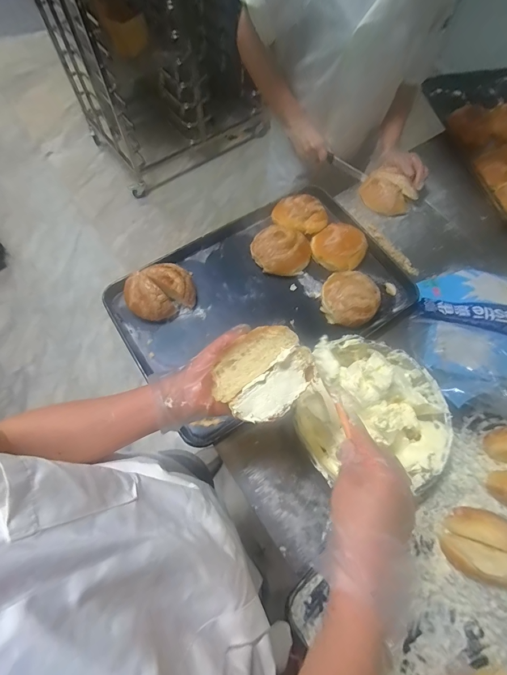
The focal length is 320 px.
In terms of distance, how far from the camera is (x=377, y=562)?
26.2 centimetres

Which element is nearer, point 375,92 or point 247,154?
point 375,92

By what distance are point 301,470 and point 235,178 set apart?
74.52 inches

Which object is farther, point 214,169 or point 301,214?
point 214,169

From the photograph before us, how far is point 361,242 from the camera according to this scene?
743mm

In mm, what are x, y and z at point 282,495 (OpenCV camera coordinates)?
(52, 283, 574)

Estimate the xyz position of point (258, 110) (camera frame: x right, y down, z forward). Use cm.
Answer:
(2.9, -138.8, 196.0)

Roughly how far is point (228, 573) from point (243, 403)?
0.17 m

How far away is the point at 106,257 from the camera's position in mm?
1613

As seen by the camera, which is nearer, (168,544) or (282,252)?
(168,544)

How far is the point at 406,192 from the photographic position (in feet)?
2.68

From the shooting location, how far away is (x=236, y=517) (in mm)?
1278

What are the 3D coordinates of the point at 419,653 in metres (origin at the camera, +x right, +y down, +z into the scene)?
(0.257, 0.489, 0.495)

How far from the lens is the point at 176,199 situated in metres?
1.89

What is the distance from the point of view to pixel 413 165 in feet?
2.65

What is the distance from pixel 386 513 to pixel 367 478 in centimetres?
3.0

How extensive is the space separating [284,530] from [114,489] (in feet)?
1.25

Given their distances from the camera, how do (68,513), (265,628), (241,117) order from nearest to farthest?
(68,513) < (265,628) < (241,117)

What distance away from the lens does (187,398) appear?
1.311ft

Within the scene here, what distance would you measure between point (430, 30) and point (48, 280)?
5.650 feet

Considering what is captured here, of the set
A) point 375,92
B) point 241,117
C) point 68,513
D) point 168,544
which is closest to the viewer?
point 68,513

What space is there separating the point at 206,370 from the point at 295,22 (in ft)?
2.66

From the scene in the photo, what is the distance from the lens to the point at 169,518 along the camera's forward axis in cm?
30.1
